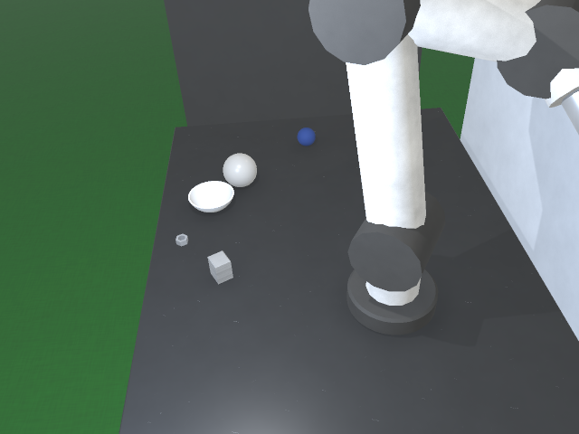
Query: Range to the block @ (220, 267)?
Result: It's roughly 33.9 inches from the lens.
Query: Compute the depth of the ball @ (306, 136) in camera coordinates.
Result: It's roughly 45.7 inches from the lens.
Query: Find the depth of the bowl @ (211, 196).
Result: That's 41.6 inches.
Query: the surface at (492, 39) vs the surface at (270, 122), which is further away
Result: That would be the surface at (270, 122).
Query: Camera distance of the surface at (354, 297)?
Result: Approximately 31.6 inches.
Query: Distance of the surface at (4, 158) from the lens?
Result: Depth: 101.5 inches.
